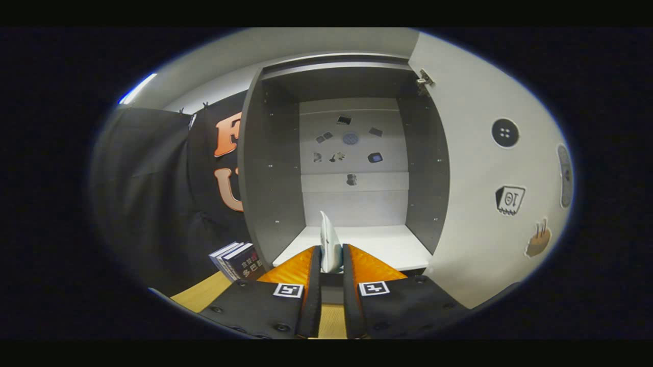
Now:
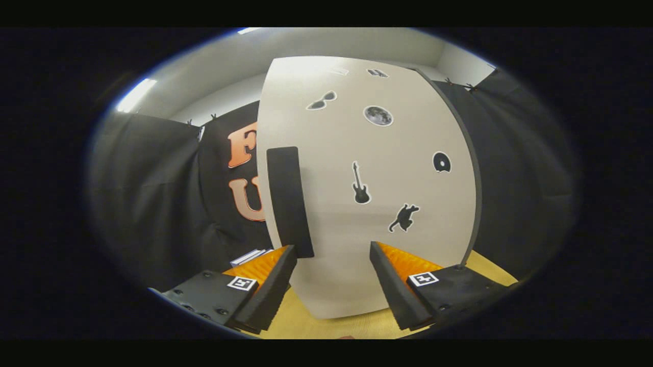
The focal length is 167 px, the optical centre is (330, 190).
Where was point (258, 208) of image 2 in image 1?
[239, 198]
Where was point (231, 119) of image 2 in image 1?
[221, 108]
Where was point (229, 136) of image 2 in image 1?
[218, 125]
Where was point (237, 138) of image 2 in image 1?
[224, 126]
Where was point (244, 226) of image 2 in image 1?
[227, 215]
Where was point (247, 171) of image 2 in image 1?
[231, 160]
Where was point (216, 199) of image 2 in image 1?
[202, 188]
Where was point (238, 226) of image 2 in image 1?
[222, 215]
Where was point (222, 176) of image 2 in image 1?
[209, 164]
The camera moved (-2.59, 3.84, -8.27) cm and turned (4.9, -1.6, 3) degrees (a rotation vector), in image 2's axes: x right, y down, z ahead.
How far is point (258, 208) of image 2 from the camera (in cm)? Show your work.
Match in image 1: (239, 198)
Lens distortion: too large to triangulate
Depth ≈ 94.2 cm
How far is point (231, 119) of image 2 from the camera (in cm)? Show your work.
Match in image 1: (221, 108)
Lens distortion: too large to triangulate
Depth ≈ 103.2 cm
